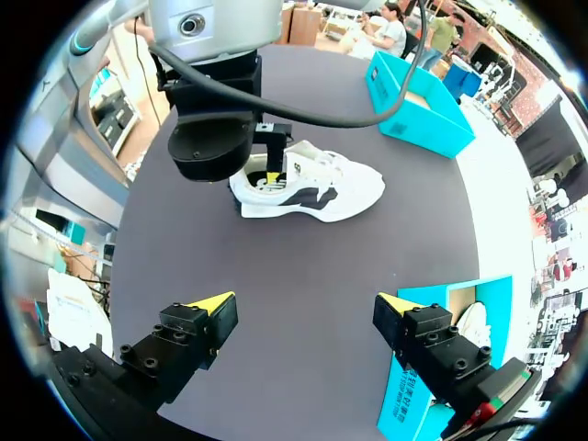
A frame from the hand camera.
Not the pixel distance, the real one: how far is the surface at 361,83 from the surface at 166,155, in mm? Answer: Straight line: 686 mm.
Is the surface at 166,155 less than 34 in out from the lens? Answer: Yes.
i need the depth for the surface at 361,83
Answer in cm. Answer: It's roughly 55.7 cm from the lens.
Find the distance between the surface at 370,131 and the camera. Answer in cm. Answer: I'd estimate 46.9 cm.
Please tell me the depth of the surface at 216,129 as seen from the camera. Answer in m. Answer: Close to 0.122 m.
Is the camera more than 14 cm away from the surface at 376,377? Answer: Yes.
